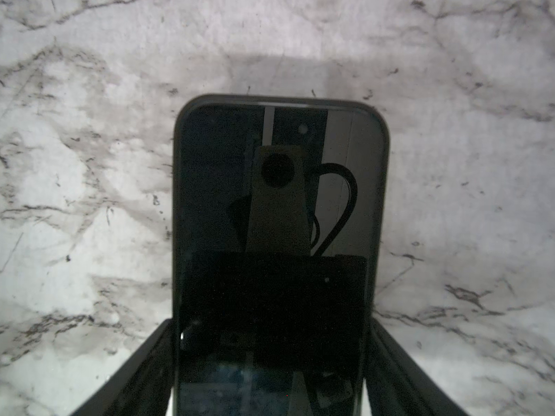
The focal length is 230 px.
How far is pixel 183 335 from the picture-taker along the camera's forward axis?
8.6 centimetres

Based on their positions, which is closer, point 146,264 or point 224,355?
point 224,355

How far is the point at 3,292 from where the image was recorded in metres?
0.117

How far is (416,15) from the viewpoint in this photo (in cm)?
9.5

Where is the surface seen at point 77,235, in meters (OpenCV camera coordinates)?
(-0.098, 0.013, 0.112)

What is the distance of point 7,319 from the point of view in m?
0.117

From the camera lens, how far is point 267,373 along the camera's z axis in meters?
0.086

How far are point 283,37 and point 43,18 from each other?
11.9cm

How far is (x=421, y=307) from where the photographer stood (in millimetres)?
101

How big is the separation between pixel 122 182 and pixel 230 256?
68 millimetres

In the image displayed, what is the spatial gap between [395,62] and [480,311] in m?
0.103

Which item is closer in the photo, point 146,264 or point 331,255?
point 331,255

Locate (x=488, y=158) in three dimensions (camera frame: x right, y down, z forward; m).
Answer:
(0.086, -0.019, 0.096)

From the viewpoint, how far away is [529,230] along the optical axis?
3.80 inches

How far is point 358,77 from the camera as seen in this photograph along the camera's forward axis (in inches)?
3.87

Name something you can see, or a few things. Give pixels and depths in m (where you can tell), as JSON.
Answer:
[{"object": "worktop", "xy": [55, 180], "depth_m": 0.111}, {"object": "phone", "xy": [279, 172]}]
